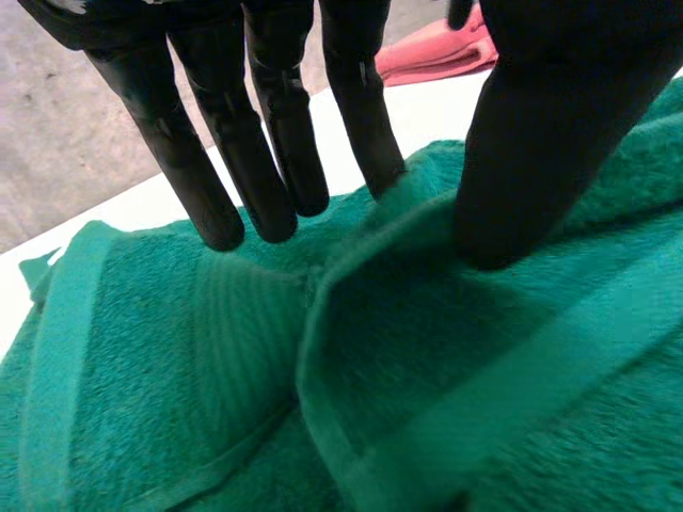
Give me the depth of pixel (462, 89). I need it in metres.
0.479 metres

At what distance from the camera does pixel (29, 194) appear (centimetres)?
53.3 centimetres

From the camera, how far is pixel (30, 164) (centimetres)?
53.0 centimetres

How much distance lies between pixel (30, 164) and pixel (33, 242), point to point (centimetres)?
10.3 centimetres

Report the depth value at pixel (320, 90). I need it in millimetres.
845 millimetres

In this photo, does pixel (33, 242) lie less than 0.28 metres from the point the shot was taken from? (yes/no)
no

